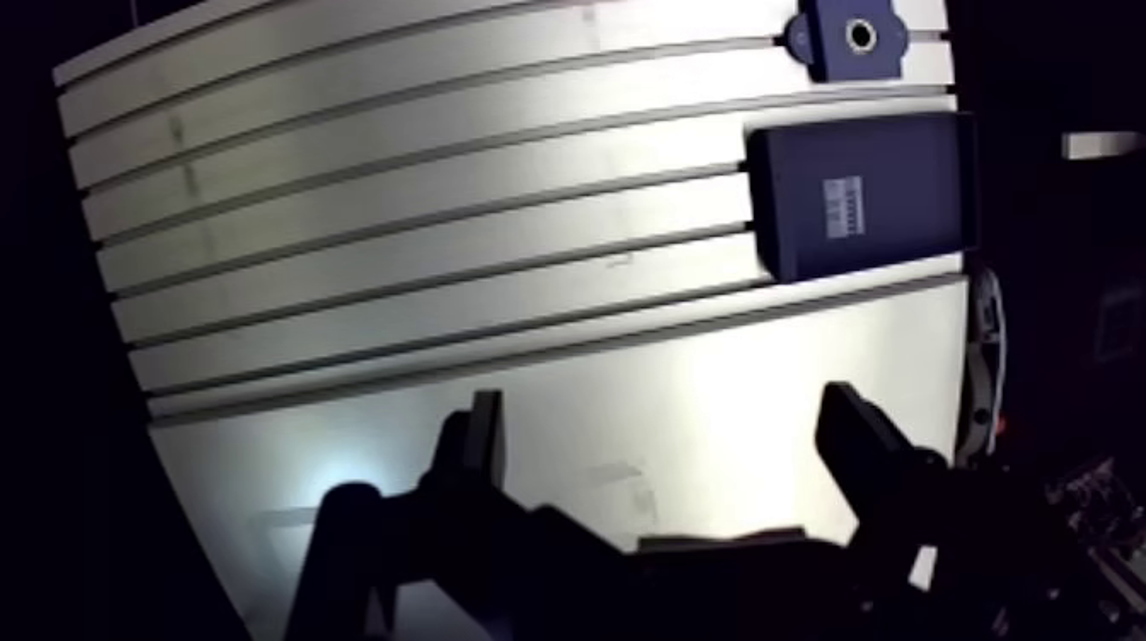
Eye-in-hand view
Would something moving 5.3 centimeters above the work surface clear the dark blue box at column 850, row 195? Yes
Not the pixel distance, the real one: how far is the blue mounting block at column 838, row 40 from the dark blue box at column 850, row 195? 13.2 centimeters
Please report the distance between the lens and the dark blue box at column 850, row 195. 50.4 centimeters
